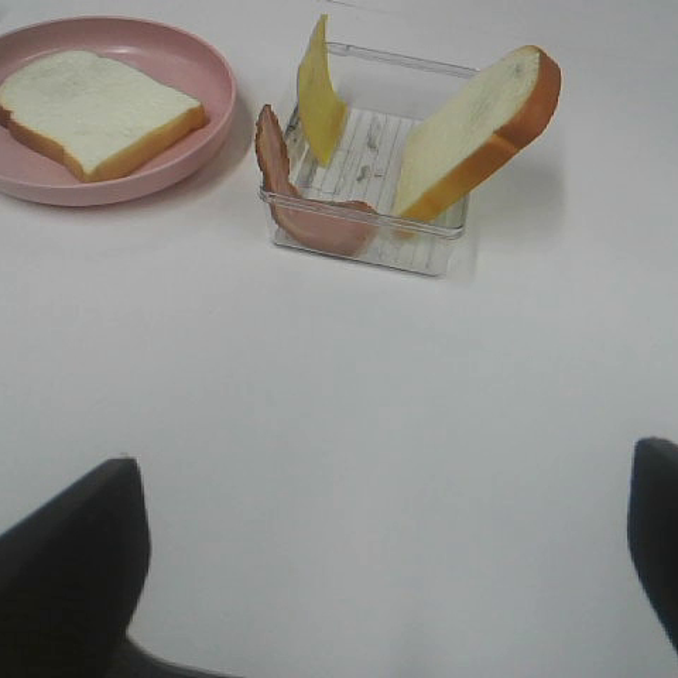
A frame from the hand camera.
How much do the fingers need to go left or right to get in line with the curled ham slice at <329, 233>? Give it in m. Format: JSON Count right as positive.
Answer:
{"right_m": -0.025}
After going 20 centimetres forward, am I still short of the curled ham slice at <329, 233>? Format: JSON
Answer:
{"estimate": true}
